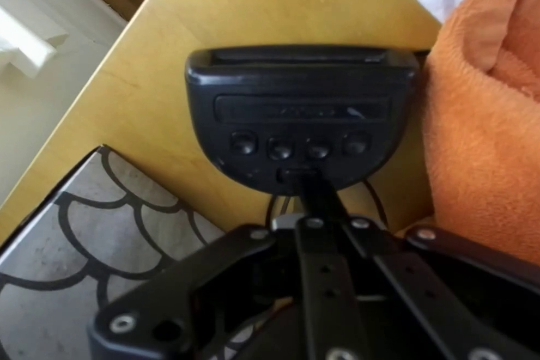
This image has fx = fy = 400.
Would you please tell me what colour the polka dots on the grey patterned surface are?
The grey surface doesn't have polka dots; it has a pattern of dark, curved, scale-like lines.

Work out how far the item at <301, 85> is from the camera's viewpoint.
About 15.3 cm.

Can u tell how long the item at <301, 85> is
About 8.5 cm.

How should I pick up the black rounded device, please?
Grip it gently by its outer edges so that you don't press any of the buttons on its face.

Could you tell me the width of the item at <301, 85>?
About 5.3 cm.

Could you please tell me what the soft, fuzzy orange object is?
It looks like a piece of orange cloth, possibly a towel or blanket.

